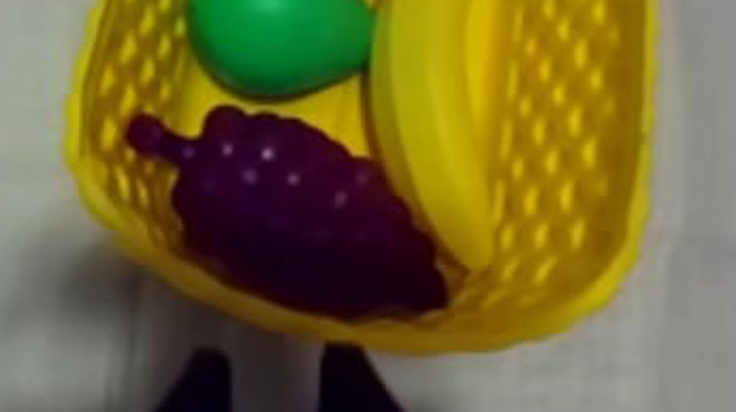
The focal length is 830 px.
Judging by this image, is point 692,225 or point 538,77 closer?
point 538,77

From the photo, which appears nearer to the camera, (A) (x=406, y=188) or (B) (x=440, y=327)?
(B) (x=440, y=327)

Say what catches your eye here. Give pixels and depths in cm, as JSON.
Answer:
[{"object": "banana", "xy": [429, 86], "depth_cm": 30.2}]

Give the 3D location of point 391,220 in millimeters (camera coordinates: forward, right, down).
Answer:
(292, 8, 5)

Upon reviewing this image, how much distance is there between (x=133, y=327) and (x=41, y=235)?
2.02 inches

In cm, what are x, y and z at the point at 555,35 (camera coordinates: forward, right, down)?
(32.3, 7.6, -6.8)

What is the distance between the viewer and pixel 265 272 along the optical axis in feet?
0.872

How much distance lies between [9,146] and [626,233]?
9.19 inches

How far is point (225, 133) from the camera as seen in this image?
27.8cm

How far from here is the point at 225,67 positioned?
0.298m

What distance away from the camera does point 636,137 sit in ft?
0.842

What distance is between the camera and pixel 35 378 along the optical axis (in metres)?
0.296

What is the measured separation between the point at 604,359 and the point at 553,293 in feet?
0.347

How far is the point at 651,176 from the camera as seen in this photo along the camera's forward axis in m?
0.366

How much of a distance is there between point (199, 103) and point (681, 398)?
24.6cm

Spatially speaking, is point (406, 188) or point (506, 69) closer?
point (406, 188)

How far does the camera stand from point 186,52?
0.311 metres

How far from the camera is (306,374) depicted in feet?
1.047
